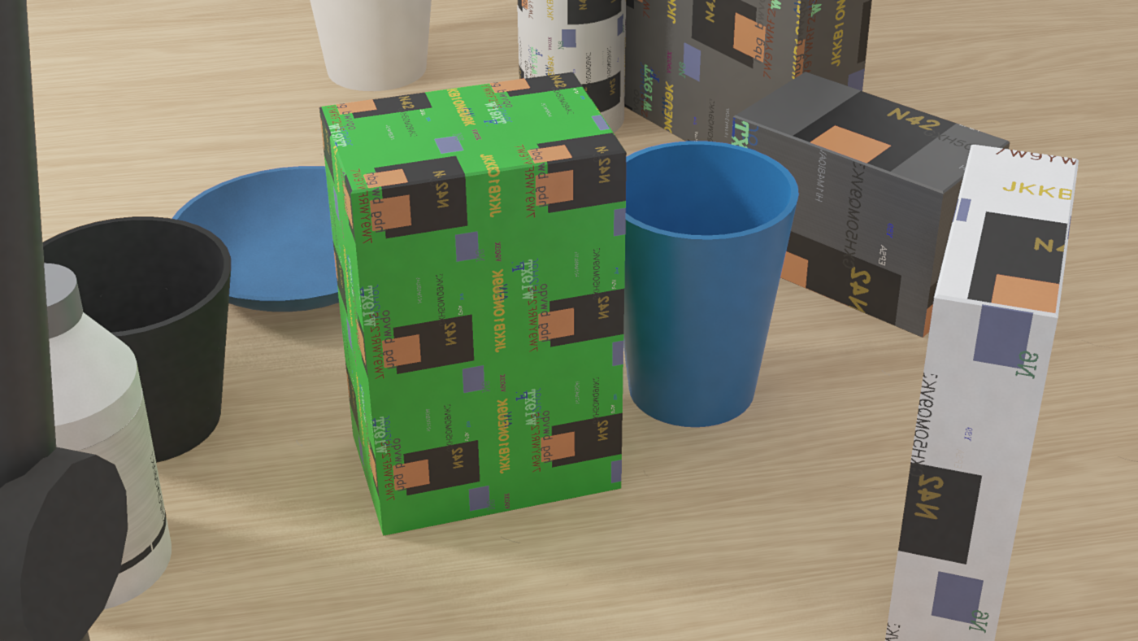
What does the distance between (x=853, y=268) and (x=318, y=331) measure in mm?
254

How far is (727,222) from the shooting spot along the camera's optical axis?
0.727 m

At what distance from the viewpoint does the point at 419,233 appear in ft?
1.933

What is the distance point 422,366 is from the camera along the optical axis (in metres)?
0.621

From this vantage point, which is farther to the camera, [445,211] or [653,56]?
[653,56]

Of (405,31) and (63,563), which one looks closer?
(63,563)

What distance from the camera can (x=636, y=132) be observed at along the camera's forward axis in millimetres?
939

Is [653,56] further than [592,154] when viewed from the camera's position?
Yes

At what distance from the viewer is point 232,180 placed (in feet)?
2.774

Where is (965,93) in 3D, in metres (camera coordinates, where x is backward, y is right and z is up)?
(-0.975, 0.233, 0.133)

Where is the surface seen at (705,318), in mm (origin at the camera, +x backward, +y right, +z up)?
(-678, 56, 1)

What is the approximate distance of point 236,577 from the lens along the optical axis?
0.644m

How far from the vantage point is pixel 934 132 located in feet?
2.534

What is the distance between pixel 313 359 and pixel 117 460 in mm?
170

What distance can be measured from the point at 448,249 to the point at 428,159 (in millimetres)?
33

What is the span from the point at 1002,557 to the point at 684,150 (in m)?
0.266

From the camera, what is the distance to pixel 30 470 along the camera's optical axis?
1.411 feet
